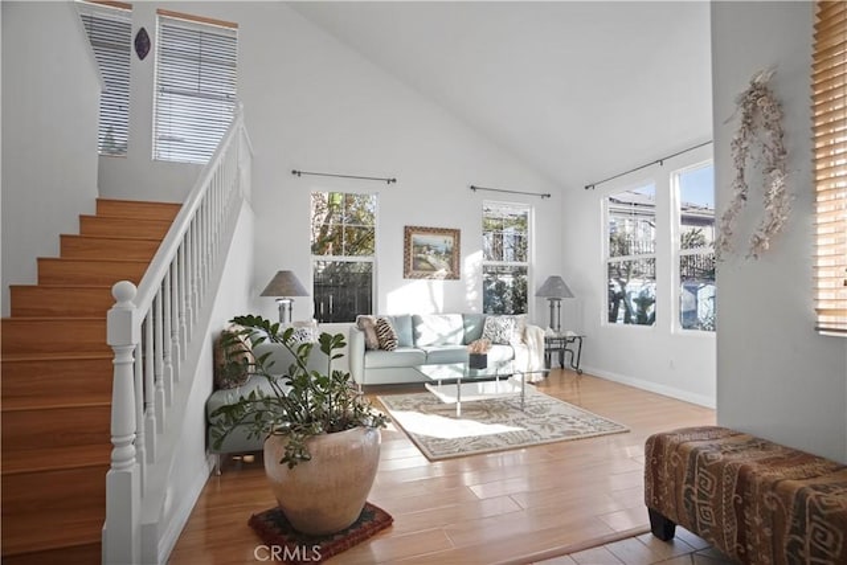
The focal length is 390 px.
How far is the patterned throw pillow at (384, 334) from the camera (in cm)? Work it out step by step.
Edge pixels: (383, 317), (389, 351)
Physical span ≈ 39.8 cm
Apparent span = sqrt((389 - 383)^2 + (351 - 317)^2) = 35 px
Distance = focal length * physical span / apparent span = 390 * 39.8 / 35 = 443.5 cm
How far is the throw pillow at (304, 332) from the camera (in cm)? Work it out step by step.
Edge pixels: (293, 331), (318, 331)
Physical span ≈ 24.3 cm
Apparent span = 318 - 293 = 25 px
Distance = focal length * physical span / apparent span = 390 * 24.3 / 25 = 379.1 cm
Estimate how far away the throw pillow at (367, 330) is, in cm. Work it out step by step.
Edge pixels: (365, 315), (370, 349)
Physical span ≈ 40.7 cm
Apparent span = sqrt((370 - 365)^2 + (349 - 315)^2) = 34 px
Distance = focal length * physical span / apparent span = 390 * 40.7 / 34 = 466.9 cm
